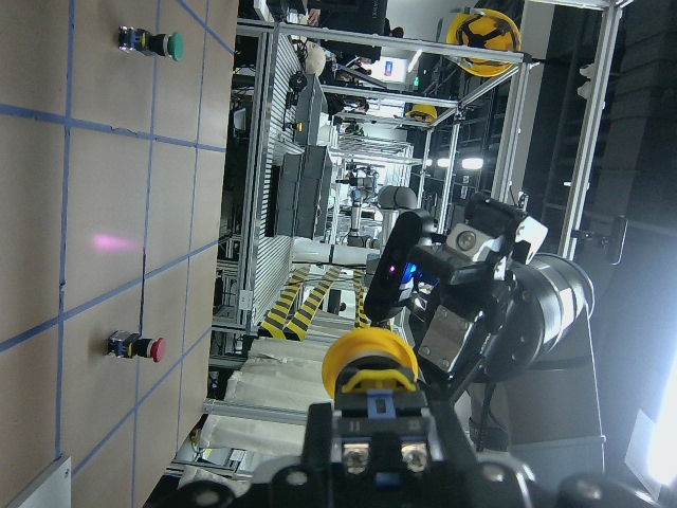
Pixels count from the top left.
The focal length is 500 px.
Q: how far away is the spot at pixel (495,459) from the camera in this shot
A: 10.9 cm
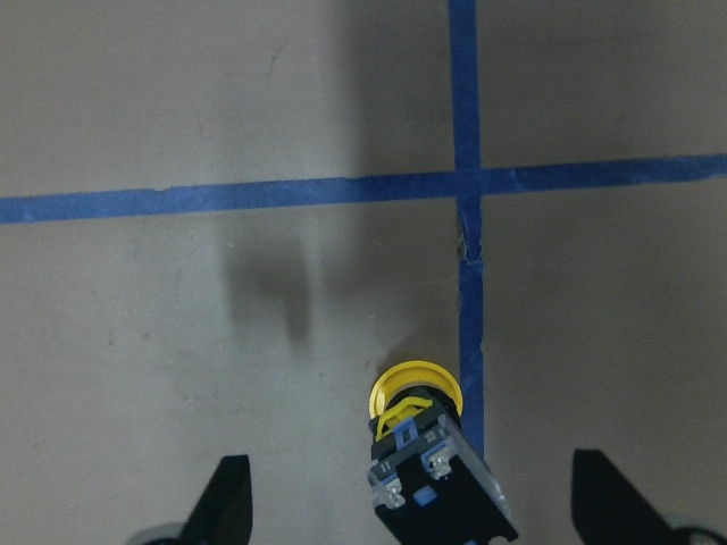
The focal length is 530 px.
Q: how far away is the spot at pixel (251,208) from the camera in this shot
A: 20.8 cm
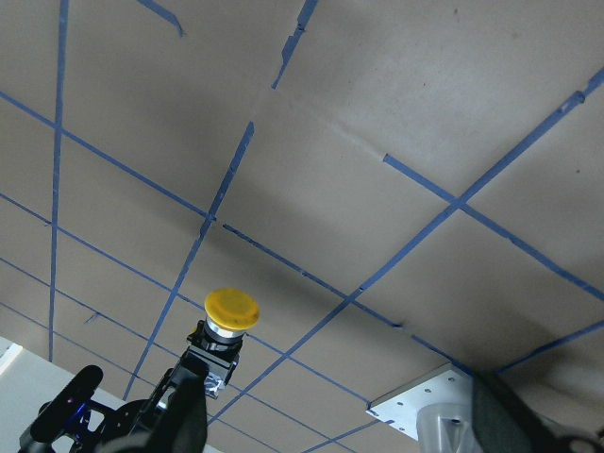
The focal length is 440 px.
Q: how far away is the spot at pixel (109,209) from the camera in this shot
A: 68.0 cm
